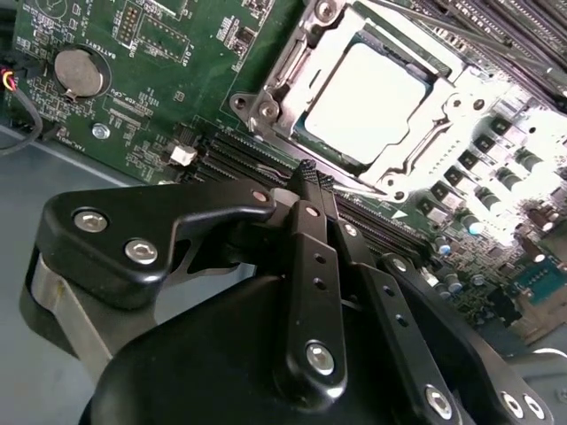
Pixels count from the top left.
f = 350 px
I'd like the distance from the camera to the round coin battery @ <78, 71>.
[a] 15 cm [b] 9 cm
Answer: a
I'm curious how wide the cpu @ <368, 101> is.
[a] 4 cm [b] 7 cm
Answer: a
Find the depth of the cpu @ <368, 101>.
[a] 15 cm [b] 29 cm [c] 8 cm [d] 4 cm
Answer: a
